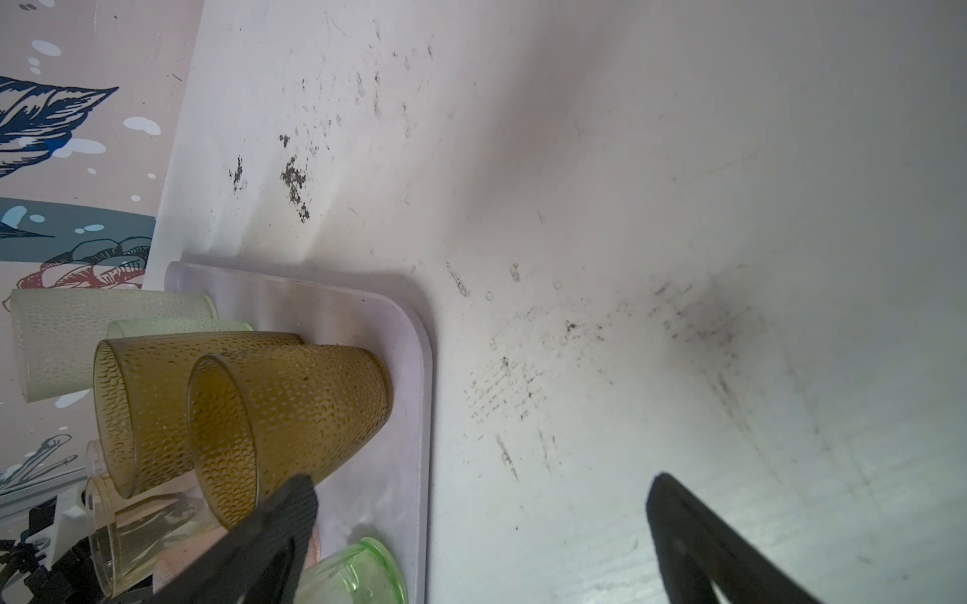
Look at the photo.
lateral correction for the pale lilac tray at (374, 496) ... left
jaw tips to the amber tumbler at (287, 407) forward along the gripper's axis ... 4.8 cm
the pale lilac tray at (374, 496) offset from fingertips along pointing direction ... 8.1 cm
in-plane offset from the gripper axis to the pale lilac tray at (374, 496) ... left by 6.8 cm, down by 11.9 cm
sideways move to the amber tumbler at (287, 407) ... left by 8.1 cm
